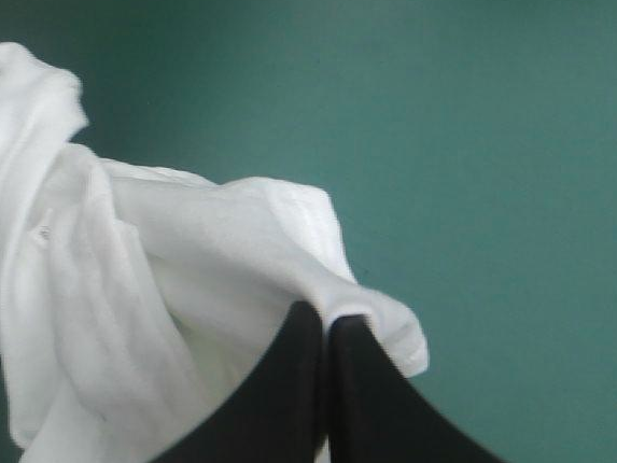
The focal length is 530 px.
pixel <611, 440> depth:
0.367m
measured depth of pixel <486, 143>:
0.370m
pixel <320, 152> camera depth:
0.355m
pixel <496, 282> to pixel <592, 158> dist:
0.116m
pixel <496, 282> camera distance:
0.365m
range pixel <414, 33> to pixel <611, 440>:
0.309m
